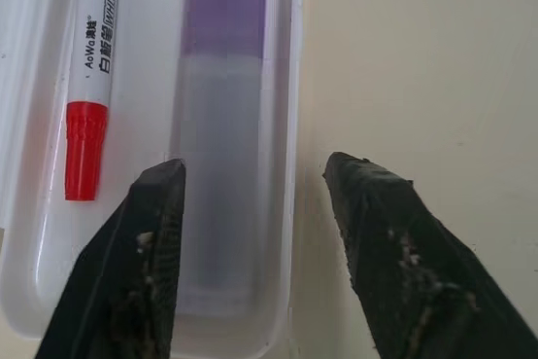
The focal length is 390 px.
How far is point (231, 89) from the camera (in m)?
0.129
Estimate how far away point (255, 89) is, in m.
0.129
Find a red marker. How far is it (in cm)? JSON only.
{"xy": [96, 10], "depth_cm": 13.0}
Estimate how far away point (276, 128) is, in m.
0.127
